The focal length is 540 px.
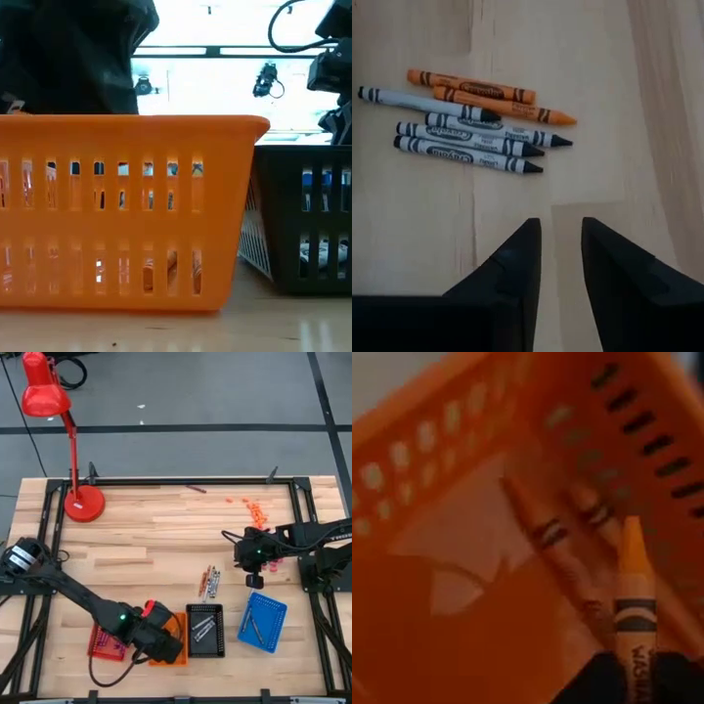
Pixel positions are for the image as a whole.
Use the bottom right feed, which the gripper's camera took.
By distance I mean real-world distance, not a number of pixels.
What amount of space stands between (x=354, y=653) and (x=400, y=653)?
0.012 metres

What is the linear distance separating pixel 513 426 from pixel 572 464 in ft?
0.067

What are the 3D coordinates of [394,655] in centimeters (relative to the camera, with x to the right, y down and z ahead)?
(-3.6, 3.5, 15.1)

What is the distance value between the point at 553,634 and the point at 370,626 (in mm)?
52

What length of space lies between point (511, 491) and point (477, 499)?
1.0 cm

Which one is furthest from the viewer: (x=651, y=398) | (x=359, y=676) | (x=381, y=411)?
(x=359, y=676)

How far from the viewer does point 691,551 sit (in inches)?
5.81

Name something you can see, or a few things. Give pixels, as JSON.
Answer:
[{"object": "orange crayon", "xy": [632, 601]}]

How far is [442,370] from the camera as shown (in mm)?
103

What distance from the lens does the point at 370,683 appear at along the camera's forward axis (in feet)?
0.489

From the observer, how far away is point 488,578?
160mm

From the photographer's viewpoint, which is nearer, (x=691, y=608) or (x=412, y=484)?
(x=412, y=484)

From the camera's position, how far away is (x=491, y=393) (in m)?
0.124

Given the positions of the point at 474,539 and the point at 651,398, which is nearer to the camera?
the point at 651,398

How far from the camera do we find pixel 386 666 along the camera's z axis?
0.150 m

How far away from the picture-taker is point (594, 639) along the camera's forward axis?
167 mm

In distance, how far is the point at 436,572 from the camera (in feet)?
0.515

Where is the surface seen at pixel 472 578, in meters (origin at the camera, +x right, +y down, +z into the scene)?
(-0.016, 0.015, 0.159)
